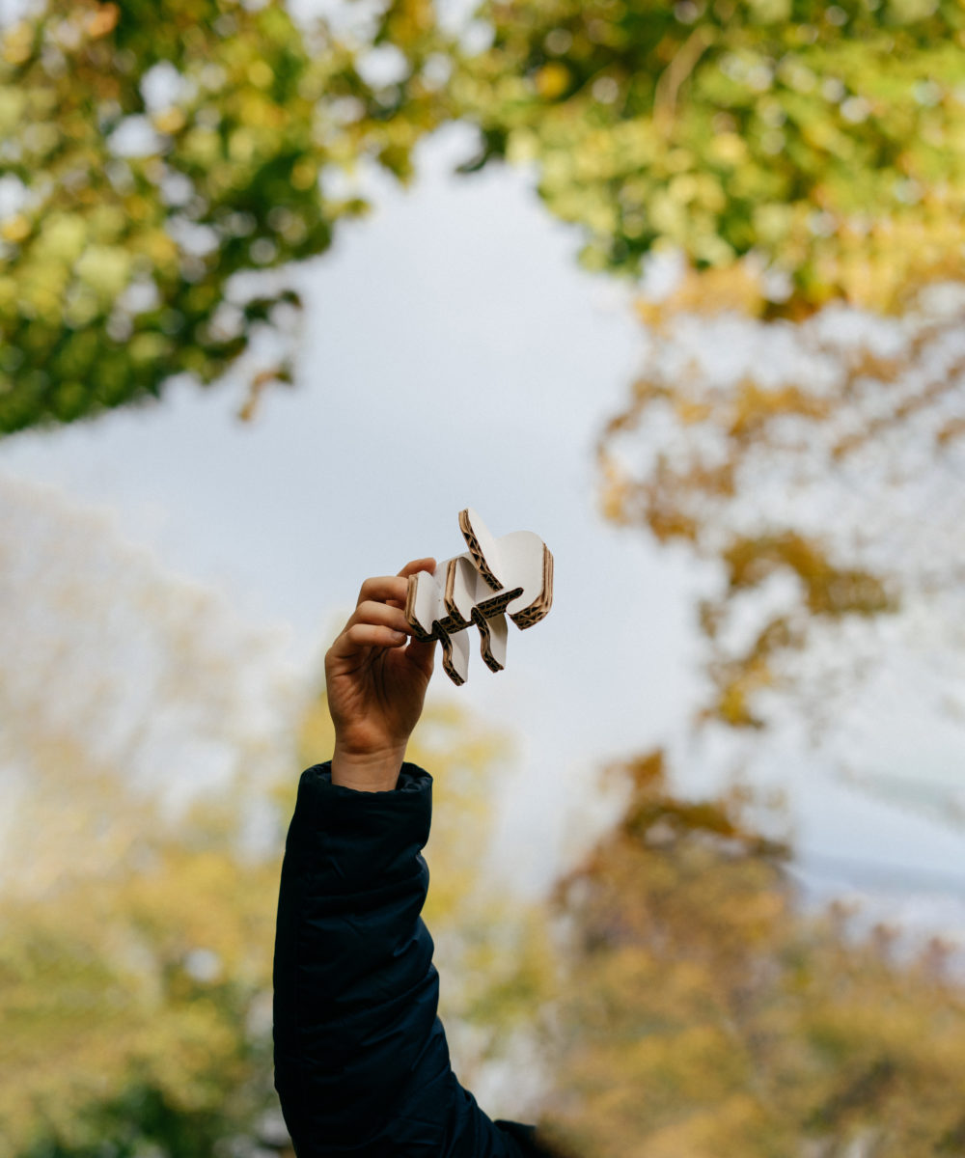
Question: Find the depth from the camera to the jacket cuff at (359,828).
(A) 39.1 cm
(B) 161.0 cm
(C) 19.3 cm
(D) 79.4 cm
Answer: (D) 79.4 cm

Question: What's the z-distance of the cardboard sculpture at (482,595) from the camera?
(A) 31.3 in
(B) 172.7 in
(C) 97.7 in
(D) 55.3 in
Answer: (A) 31.3 in

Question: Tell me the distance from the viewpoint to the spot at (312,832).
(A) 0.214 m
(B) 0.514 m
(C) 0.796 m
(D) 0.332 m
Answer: (C) 0.796 m

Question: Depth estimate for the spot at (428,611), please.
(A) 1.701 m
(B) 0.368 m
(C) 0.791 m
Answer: (C) 0.791 m

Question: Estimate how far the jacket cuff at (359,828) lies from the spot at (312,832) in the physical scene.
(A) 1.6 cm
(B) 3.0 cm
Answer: (B) 3.0 cm

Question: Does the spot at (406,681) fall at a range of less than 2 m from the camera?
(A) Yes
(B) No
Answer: (A) Yes

